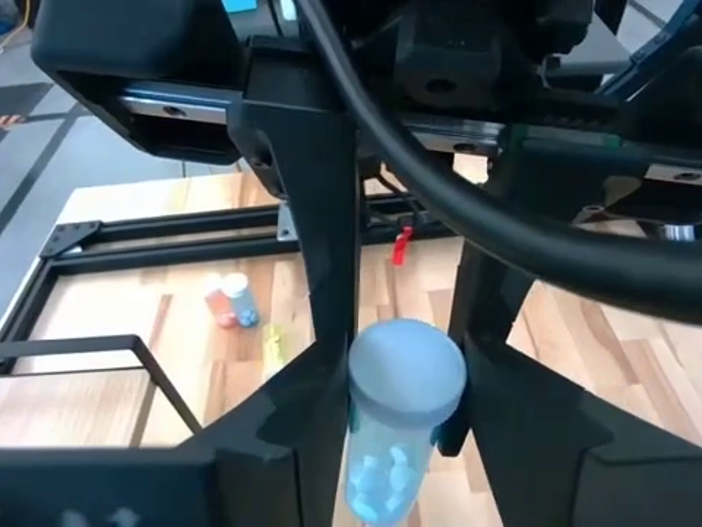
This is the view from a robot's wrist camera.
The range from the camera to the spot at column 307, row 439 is 6.4cm.
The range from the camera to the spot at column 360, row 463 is 11.9cm.
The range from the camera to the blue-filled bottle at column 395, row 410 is 9.4cm.
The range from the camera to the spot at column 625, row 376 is 43.1cm.
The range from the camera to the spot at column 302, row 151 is 10.6cm.
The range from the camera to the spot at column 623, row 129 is 11.8cm.
